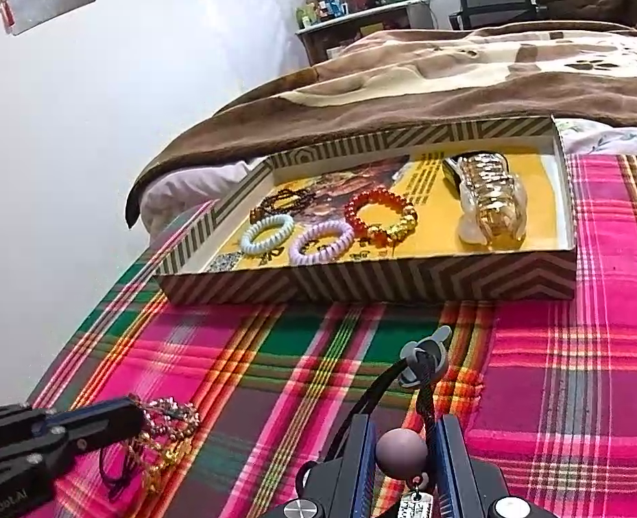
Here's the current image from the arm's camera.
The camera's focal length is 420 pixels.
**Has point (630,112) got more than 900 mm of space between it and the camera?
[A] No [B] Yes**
A

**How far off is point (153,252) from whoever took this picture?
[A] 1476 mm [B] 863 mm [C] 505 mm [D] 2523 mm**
C

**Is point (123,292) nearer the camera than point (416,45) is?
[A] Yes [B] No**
A

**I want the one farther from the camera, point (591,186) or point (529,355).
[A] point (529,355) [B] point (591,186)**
B

